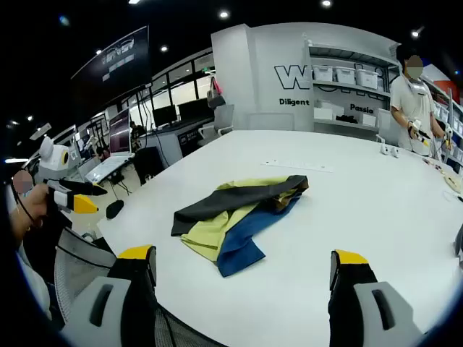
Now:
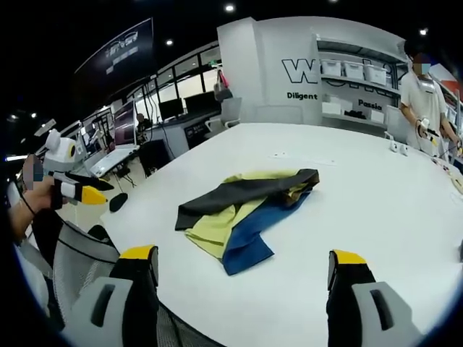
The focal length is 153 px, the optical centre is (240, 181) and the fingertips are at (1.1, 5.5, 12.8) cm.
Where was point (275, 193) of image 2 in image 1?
[266, 199]
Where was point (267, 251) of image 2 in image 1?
[259, 254]
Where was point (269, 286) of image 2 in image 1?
[262, 287]
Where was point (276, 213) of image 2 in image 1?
[267, 218]
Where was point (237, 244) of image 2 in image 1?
[231, 247]
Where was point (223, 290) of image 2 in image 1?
[219, 291]
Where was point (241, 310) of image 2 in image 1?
[236, 310]
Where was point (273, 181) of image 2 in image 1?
[264, 187]
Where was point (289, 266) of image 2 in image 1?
[281, 268]
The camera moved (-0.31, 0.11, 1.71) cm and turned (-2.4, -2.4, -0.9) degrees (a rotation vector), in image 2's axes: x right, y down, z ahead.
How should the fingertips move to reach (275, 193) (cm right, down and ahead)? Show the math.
Match in image 1: (266, 199)
Lens distortion: small
Corrected for the turn = (266, 199) rotated by (2.4, 2.4, 0.9) degrees = (272, 193)
Shift in x = 272 - 275 = -3 px, too small to triangulate
Depth by eye ~ 33.3 cm
Right of the camera ~ 7.8 cm
Down from the camera ~ 2.7 cm
Offset = (right, down, depth) - fingertips = (7.8, 2.7, 33.3) - (1.1, 5.5, 12.8) = (6.7, -2.8, 20.5) cm
Is that point where the fingertips would close? no
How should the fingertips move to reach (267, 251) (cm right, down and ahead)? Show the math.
Match in image 1: (259, 254)
Lens distortion: small
Corrected for the turn = (259, 254) rotated by (2.4, 2.4, 0.9) degrees = (264, 247)
Shift in y = 247 - 251 = -4 px, too small to triangulate
Depth by eye ~ 24.8 cm
Right of the camera ~ 4.8 cm
Down from the camera ~ 12.6 cm
Offset = (right, down, depth) - fingertips = (4.8, 12.6, 24.8) - (1.1, 5.5, 12.8) = (3.7, 7.1, 12.0) cm
Is that point where the fingertips would close? no
